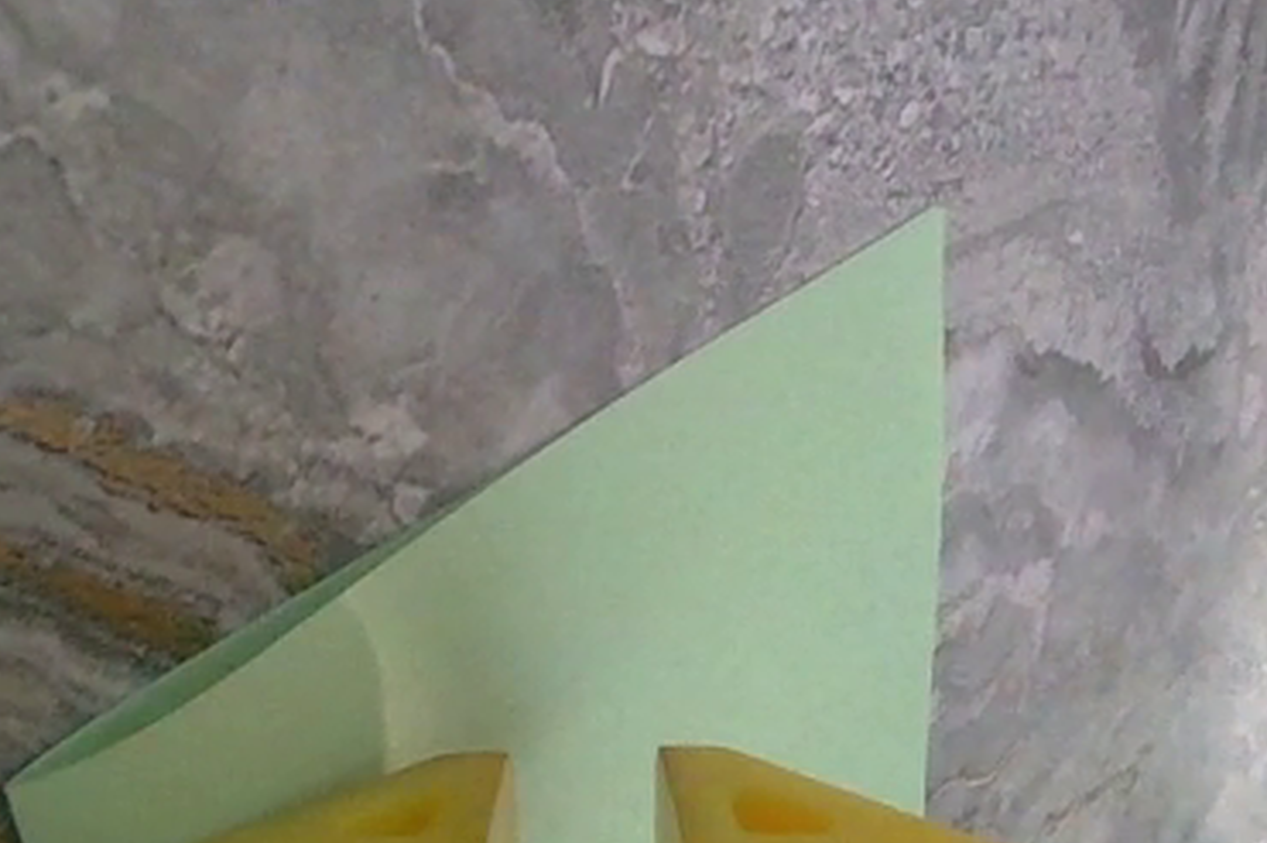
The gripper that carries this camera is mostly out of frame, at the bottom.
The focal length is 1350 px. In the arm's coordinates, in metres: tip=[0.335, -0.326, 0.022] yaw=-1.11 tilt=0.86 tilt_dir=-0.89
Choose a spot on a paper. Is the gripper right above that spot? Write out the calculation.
Paper: at (703, 570)
Going straight down, the gripper lands at: (495, 778)
Offset right in the image ≈ 0.024 m
Offset up in the image ≈ 0.008 m
Image right, in the arm's axes = (cos(yaw), sin(yaw)) = (cos(-1.11), sin(-1.11)) = (0.445, -0.896)
Image up, in the arm's axes = (-sin(yaw), cos(yaw)) = (0.896, 0.445)
Move = offset right × image right + offset up × image up = 0.024 × (0.445, -0.896) + 0.008 × (0.896, 0.445) = (0.018, -0.018) m
New position = tip + move = (0.335, -0.326) + (0.018, -0.018) = (0.353, -0.344) m
Distance to move = √(0.018² + (-0.018)²) = 0.025 m
Lined up (within 0.02 m)? 0.025 ≥ 0.02, so no
